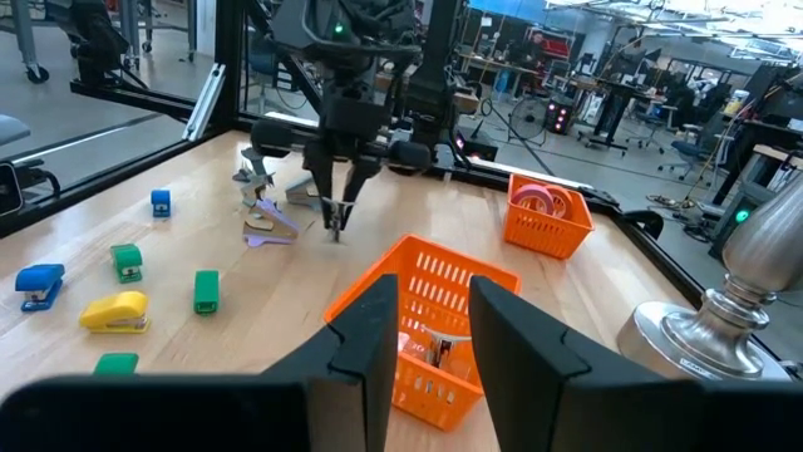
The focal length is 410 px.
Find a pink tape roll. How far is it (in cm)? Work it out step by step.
Location: (531, 196)
Edge pixels: (516, 191), (553, 203)
Size in the image = √((553 − 516)² + (203 − 191)²) = 39 px
Physical size ≈ 5.6 cm
Depth = focal length × physical size / size in the image = 410 × 5.6 / 39 = 58.9 cm
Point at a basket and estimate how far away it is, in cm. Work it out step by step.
Location: (540, 231)
Edge pixels: (508, 207), (590, 232)
Size in the image = √((590 − 508)² + (232 − 207)²) = 86 px
Physical size ≈ 10.4 cm
Depth = focal length × physical size / size in the image = 410 × 10.4 / 86 = 49.6 cm
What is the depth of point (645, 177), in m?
3.684
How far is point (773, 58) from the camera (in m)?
3.303
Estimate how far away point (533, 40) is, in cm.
355.1
